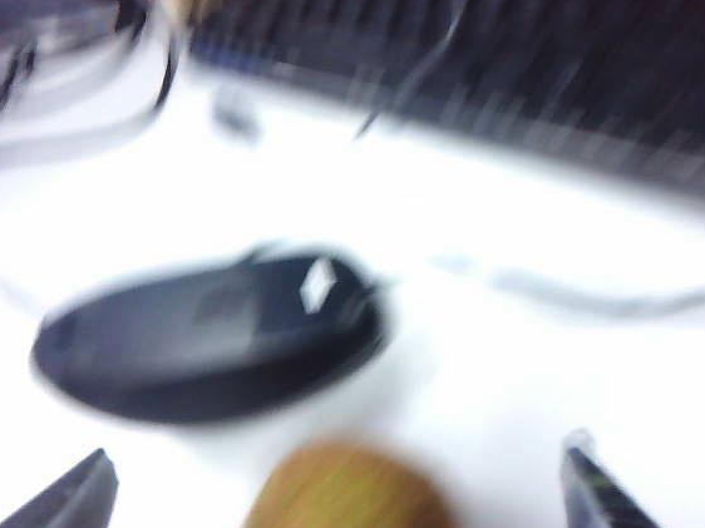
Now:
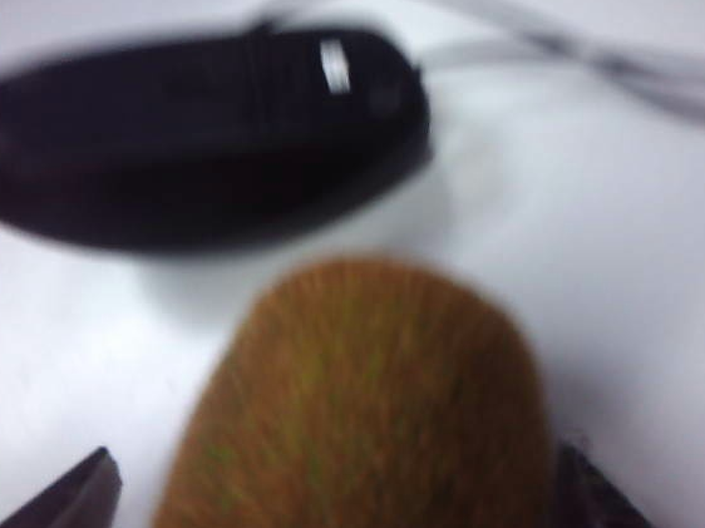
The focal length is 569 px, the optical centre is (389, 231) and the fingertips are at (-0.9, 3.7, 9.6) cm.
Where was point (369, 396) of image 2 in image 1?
out of view
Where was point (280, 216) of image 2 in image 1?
[280, 396]
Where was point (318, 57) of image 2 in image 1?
[296, 281]
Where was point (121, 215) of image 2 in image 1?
[170, 403]
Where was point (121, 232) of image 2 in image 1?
[169, 414]
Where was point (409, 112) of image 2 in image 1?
[366, 319]
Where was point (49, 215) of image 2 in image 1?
[119, 405]
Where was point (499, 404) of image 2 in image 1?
out of view
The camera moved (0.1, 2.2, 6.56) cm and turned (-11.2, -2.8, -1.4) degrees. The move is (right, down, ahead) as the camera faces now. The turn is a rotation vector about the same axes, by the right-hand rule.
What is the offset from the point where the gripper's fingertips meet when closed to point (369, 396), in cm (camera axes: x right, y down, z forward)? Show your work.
In image 1: out of view, so can't triangulate
Depth by eye ≈ 7.0 cm
Right of the camera = (x − centre x) × depth / focal length = (369 − 389) × 7.0 / 569 = -0.2 cm
Down from the camera = (y − centre y) × depth / focal length = (396 − 231) × 7.0 / 569 = 2.0 cm
From the fingertips = (right, down, depth) − fingertips = (-0.2, 2.0, 7.0) − (-0.9, 3.7, 9.6) = (0.7, -1.7, -2.6) cm
Is that point where the fingertips would close? no
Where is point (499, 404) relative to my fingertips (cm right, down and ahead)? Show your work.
In image 1: out of view, so can't triangulate
Depth by eye ≈ 7.8 cm
Right of the camera = (x − centre x) × depth / focal length = (499 − 389) × 7.8 / 569 = 1.5 cm
Down from the camera = (y − centre y) × depth / focal length = (404 − 231) × 7.8 / 569 = 2.4 cm
From the fingertips = (right, down, depth) − fingertips = (1.5, 2.4, 7.8) − (-0.9, 3.7, 9.6) = (2.4, -1.3, -1.8) cm
Is that point where the fingertips would close? no
